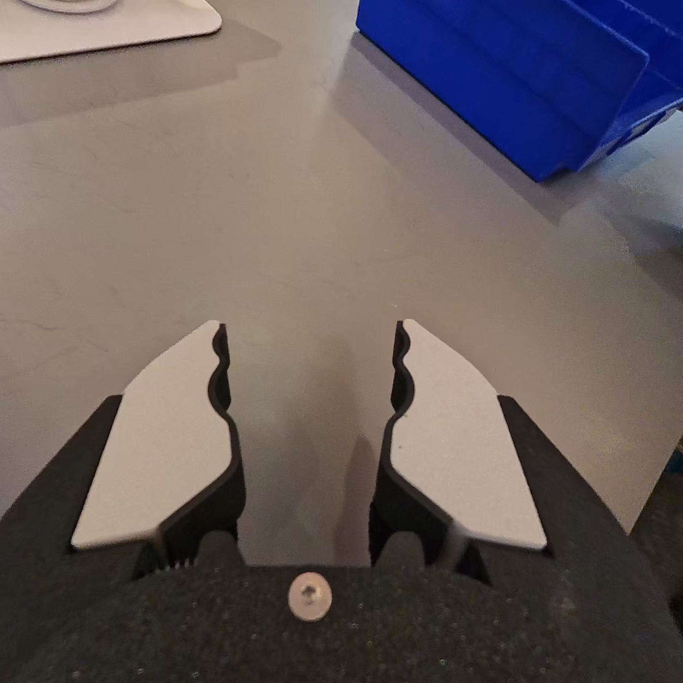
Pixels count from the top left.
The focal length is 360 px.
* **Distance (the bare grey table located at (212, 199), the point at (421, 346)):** 19.3 centimetres
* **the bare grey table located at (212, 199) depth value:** 23.5 centimetres
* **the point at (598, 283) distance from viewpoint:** 29.5 centimetres
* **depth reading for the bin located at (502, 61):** 31.0 centimetres
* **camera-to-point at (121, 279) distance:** 19.1 centimetres
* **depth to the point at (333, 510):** 16.6 centimetres
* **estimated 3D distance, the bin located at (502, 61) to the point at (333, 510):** 36.6 centimetres
